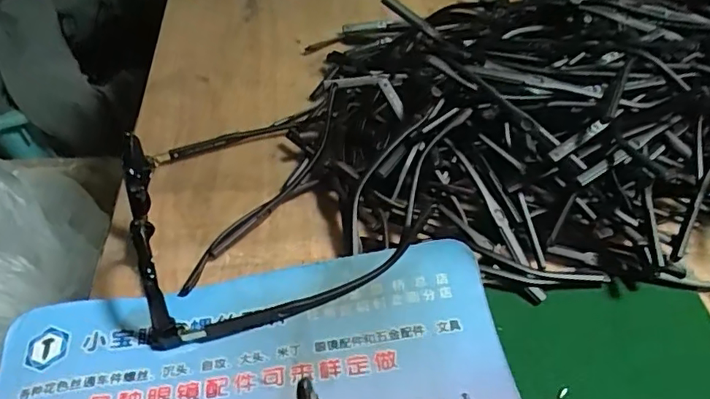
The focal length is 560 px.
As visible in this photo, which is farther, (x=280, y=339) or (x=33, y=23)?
(x=33, y=23)

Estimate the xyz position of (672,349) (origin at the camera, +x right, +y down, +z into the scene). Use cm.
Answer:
(15.5, 7.3, 27.3)

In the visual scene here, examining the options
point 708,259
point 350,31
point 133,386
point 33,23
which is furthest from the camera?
point 33,23

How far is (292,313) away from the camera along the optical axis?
283 mm

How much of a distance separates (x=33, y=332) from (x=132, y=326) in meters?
0.047

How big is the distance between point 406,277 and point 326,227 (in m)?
0.065

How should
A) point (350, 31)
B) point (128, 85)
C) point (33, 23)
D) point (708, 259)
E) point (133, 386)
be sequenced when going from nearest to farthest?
point (133, 386), point (708, 259), point (350, 31), point (128, 85), point (33, 23)

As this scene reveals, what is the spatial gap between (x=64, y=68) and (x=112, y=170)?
28.9cm

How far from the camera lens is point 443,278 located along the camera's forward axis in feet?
0.953

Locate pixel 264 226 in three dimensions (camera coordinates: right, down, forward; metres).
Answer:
(-0.054, 0.016, 0.331)

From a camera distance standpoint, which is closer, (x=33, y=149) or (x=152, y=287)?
(x=152, y=287)

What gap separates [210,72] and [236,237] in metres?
0.174

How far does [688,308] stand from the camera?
0.288m

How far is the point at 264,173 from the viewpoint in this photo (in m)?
0.366

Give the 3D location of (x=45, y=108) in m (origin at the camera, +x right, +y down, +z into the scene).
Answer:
(-0.585, -0.172, 1.060)

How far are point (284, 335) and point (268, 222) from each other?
0.077 meters

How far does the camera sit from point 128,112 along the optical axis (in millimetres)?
1072

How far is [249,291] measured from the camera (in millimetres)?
288

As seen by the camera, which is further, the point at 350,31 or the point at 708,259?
the point at 350,31

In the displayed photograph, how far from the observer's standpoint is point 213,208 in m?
0.347

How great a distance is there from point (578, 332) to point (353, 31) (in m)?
0.303

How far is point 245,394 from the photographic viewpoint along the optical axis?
25.9 centimetres

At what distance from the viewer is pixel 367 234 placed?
12.61 inches
